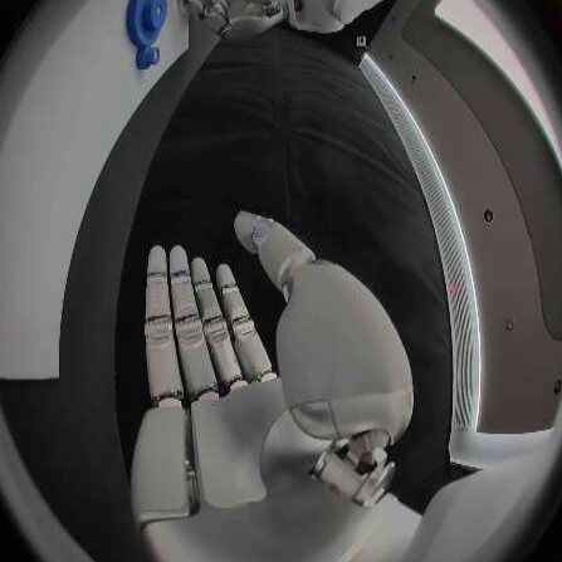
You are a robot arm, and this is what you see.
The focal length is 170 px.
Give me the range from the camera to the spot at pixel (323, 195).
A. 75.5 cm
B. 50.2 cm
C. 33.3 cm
A

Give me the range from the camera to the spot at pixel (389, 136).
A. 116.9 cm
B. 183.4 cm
A

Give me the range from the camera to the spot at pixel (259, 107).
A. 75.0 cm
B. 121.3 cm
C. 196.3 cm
A

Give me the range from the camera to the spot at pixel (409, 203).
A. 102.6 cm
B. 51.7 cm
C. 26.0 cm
A

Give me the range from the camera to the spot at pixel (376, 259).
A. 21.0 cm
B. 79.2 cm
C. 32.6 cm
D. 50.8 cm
B

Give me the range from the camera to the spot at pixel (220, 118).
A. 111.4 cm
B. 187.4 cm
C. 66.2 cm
C

